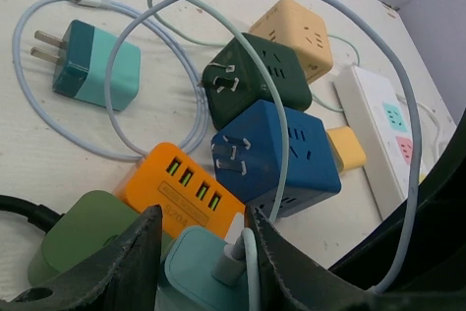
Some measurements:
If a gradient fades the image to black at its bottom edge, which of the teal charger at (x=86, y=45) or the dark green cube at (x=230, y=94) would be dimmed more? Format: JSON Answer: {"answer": "the dark green cube"}
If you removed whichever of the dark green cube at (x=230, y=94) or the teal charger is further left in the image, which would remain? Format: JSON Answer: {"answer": "the dark green cube"}
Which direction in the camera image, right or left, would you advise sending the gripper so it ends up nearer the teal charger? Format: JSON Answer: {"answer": "left"}
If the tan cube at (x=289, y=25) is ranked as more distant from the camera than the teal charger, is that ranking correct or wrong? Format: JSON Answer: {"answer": "correct"}
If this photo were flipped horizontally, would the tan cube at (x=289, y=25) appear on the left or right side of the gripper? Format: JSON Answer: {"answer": "left"}
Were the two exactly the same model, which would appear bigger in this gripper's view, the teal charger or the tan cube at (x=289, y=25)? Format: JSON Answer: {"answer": "the teal charger"}
